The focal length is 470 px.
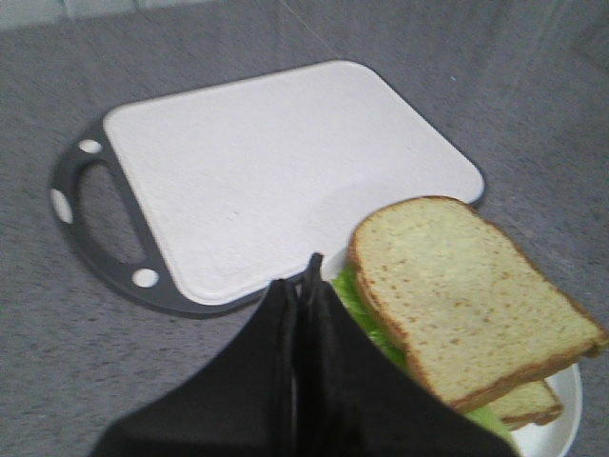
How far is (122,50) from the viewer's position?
537 millimetres

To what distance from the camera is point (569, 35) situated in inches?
27.23

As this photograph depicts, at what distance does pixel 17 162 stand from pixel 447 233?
0.358 metres

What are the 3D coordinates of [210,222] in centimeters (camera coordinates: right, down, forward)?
(-7.6, 1.2, 37.7)

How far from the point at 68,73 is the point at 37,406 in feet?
1.150

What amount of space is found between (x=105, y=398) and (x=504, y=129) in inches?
18.10

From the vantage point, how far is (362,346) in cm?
8.8

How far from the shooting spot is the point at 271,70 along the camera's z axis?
546 mm

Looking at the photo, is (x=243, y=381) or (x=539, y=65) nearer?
(x=243, y=381)

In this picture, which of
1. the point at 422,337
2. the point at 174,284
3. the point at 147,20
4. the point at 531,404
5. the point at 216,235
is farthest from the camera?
the point at 147,20

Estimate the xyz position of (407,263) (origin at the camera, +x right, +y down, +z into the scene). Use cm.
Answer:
(6.6, 3.6, 30.3)

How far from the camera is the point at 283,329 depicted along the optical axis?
0.096 meters

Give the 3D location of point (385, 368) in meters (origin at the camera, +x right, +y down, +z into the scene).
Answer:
(0.014, 0.028, 0.080)

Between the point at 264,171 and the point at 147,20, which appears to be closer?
the point at 264,171

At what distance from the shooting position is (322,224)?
1.278 feet

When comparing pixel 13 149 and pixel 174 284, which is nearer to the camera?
pixel 174 284

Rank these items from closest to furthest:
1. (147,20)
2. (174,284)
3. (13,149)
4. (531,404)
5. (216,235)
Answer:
(531,404), (174,284), (216,235), (13,149), (147,20)

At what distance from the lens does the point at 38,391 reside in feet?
0.930

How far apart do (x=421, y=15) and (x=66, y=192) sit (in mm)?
546

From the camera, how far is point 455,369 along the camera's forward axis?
0.254 m

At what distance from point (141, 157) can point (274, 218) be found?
0.442ft

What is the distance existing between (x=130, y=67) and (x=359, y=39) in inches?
11.37

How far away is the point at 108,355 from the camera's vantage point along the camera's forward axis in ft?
0.992
